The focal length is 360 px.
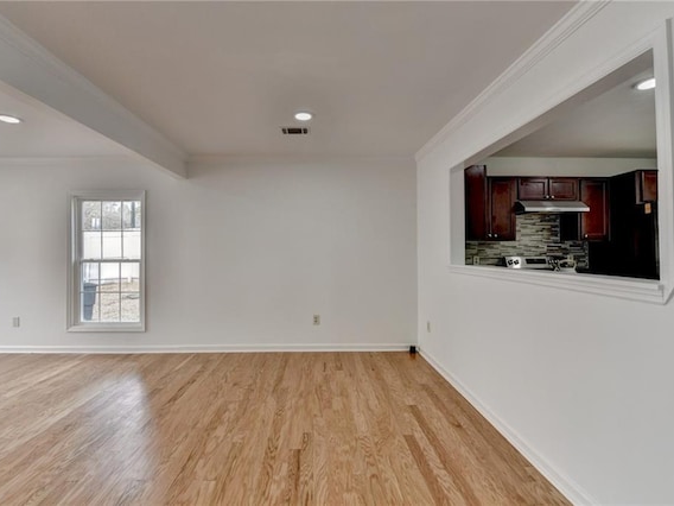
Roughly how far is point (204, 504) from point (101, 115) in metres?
2.75

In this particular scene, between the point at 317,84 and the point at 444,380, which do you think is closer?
the point at 317,84

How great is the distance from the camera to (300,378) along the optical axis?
11.9 ft

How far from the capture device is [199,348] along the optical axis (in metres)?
4.58

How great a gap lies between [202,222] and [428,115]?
2.99 metres

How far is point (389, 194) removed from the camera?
468 cm

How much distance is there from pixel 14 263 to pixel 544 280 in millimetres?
5804

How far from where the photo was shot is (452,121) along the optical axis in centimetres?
331

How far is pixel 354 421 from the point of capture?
271 centimetres

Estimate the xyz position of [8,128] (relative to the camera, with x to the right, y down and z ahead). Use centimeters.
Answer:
(-316, -119, 346)

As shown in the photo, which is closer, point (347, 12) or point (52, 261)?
point (347, 12)

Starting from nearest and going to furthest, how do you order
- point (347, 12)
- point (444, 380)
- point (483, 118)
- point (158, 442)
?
point (347, 12) < point (158, 442) < point (483, 118) < point (444, 380)

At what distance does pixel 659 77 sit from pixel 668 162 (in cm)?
33

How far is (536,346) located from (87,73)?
3342mm

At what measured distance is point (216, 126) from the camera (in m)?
3.46

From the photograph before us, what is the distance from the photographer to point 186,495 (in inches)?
74.2

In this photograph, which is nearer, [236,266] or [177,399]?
[177,399]

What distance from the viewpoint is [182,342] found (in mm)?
4574

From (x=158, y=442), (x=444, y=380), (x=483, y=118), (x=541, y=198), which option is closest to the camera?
(x=158, y=442)

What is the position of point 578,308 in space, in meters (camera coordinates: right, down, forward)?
(1.22, 0.28, 1.87)

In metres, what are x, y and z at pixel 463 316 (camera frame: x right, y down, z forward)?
(1.14, 0.57, 3.30)

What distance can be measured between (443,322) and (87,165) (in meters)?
4.70

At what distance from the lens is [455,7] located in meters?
1.78
